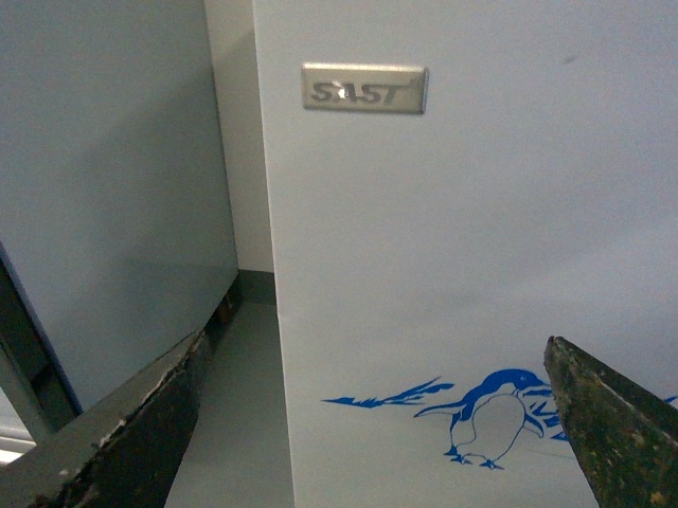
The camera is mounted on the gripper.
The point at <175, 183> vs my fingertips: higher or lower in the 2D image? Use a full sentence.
In the 2D image, the point at <175, 183> appears higher than the fingertips.
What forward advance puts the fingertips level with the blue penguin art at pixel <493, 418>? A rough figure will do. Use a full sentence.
The forward offset of the blue penguin art at pixel <493, 418> from the gripper's fingertips along the tool axis is 17 cm.
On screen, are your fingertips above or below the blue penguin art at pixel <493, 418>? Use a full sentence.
The fingertips appear above the blue penguin art at pixel <493, 418> in the camera image.
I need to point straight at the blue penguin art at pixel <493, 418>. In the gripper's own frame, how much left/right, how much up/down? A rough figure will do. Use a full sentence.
In the gripper's own frame, pointing the fingers straight at the blue penguin art at pixel <493, 418> calls for a shift of 13 cm right and 24 cm down.
